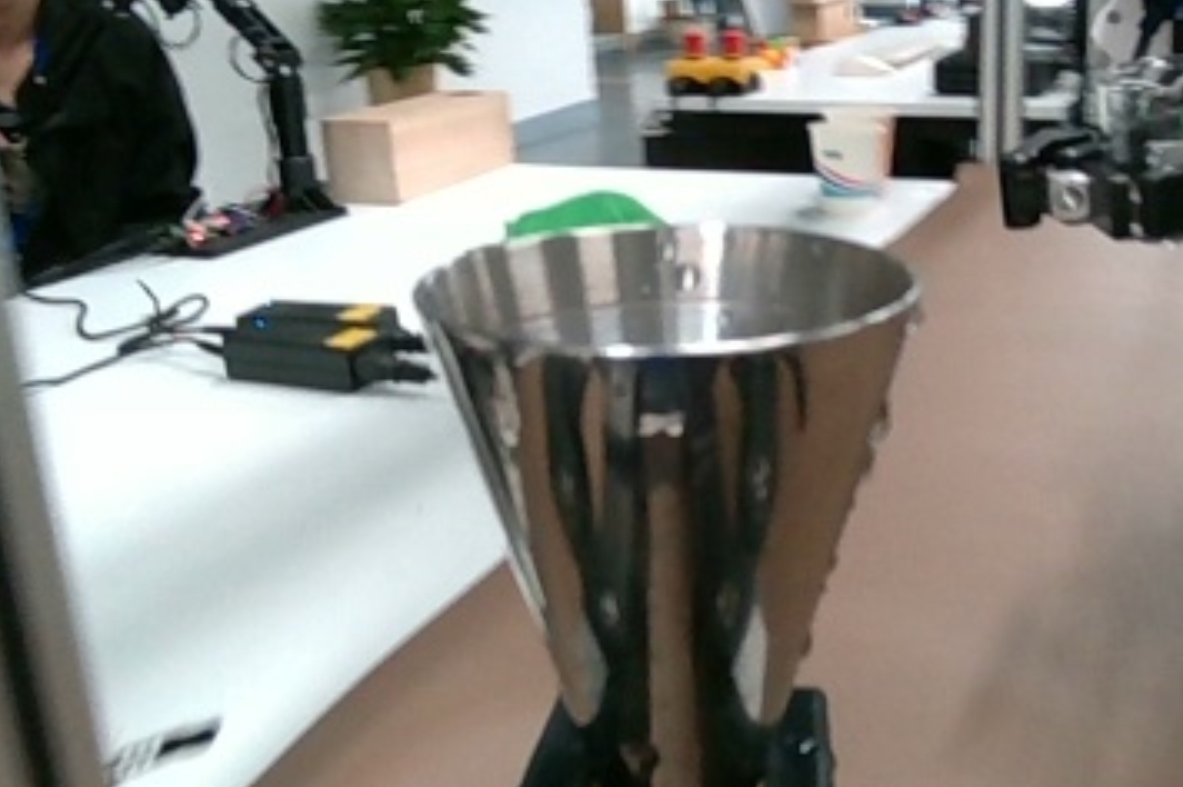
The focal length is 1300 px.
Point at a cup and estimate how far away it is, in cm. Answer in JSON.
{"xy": [851, 138], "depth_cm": 125.6}
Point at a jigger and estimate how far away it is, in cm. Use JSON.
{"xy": [668, 388], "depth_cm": 10.3}
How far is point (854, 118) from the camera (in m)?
1.304
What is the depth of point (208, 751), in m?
0.457
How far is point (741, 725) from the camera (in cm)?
12.2
